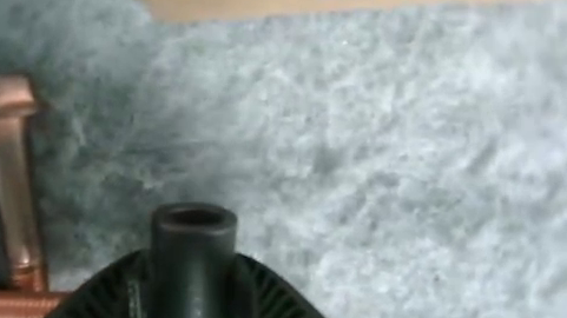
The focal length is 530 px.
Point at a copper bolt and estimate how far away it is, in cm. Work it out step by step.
Pixel: (0, 100)
Opposite edges: (0, 77), (11, 271)
Apparent size = sqrt((11 - 0)^2 + (271 - 77)^2) = 194 px
Physical size: about 4.7 cm
Depth = focal length * physical size / apparent size = 530 * 4.7 / 194 = 12.8 cm
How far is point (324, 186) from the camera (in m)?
0.130
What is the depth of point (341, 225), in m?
0.131
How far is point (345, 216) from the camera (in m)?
0.131
